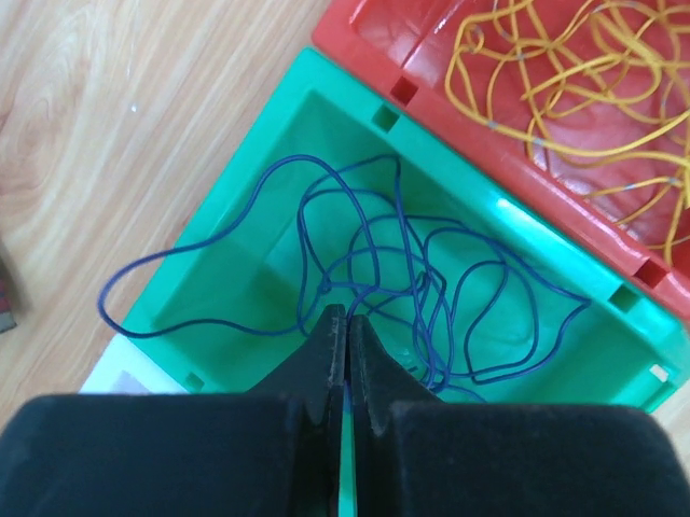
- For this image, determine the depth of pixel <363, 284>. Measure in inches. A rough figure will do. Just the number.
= 9
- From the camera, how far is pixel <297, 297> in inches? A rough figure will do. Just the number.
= 9
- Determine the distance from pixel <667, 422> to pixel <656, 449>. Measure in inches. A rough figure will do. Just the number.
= 9
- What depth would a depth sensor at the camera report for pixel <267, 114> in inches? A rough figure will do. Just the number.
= 6
